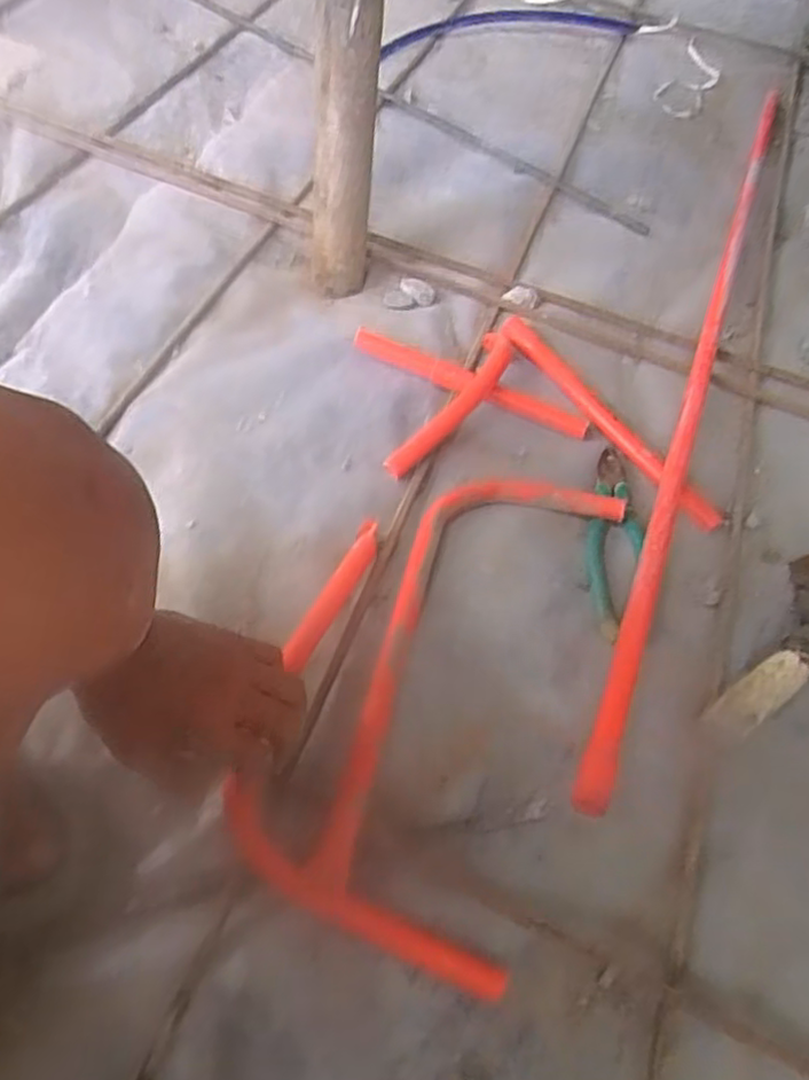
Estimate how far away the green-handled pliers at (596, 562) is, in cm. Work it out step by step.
Edge pixels: (607, 446), (611, 640)
Actual size parallel to the image plane ≈ 17.6 cm
Size in pixels = √((611 - 607)² + (640 - 446)²) = 194 px
Focal length ≈ 760 px
Depth = focal length · actual size / size in pixels = 760 · 17.6 / 194 = 68.9 cm
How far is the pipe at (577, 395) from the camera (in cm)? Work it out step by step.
Edge pixels: (385, 462), (721, 517)
Actual size parallel to the image plane ≈ 34.1 cm
Size in pixels = √((721 - 385)² + (517 - 462)²) = 340 px
Depth = focal length · actual size / size in pixels = 760 · 34.1 / 340 = 76.2 cm
